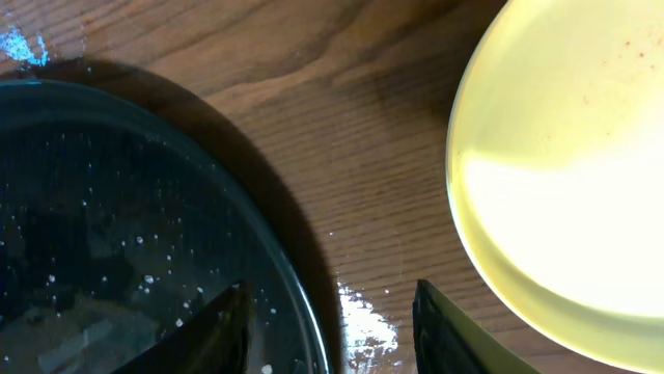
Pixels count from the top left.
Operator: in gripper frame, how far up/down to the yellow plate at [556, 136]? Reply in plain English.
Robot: Move 2.9 cm up.
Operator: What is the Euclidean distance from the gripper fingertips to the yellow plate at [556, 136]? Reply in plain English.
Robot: The gap is 12.9 cm.
